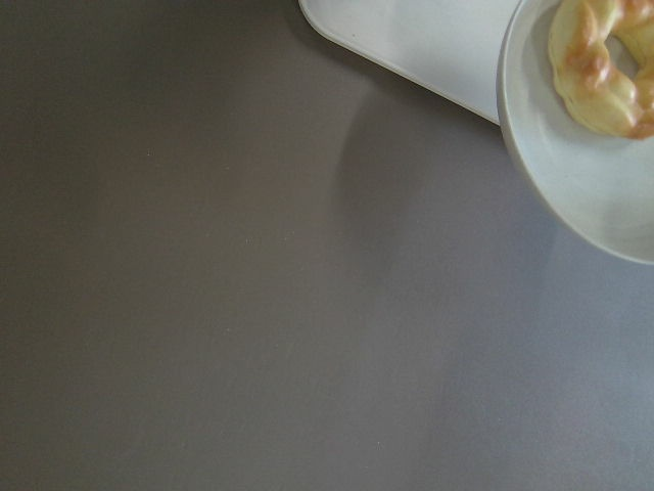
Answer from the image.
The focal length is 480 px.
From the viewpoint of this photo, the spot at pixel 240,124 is 313 mm away.
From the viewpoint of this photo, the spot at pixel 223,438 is 311 mm away.
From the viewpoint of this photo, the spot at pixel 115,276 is 289 mm away.
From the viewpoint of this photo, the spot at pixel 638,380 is 434 mm away.
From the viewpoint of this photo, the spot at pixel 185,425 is 303 mm away.
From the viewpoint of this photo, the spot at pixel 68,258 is 281 mm away.
